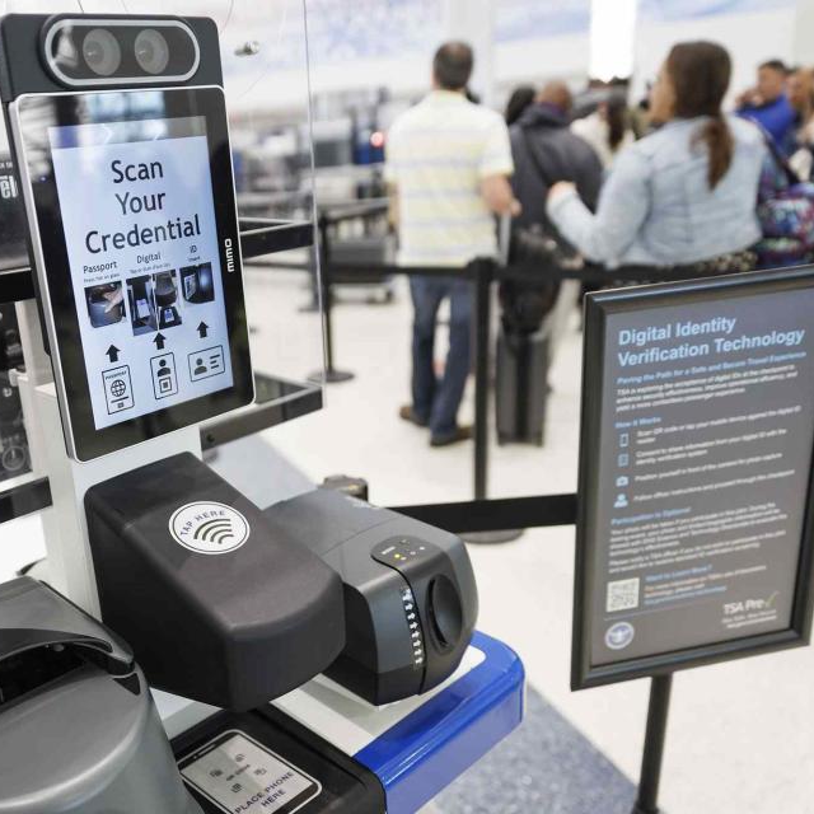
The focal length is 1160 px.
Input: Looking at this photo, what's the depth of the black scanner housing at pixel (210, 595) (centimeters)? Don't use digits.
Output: seventy-six centimetres
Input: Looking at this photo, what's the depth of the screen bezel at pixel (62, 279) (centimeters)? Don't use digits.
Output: seventy-eight centimetres
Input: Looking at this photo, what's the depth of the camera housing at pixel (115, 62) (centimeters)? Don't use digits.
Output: eighty centimetres
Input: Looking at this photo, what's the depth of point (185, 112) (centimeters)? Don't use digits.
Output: eighty-three centimetres
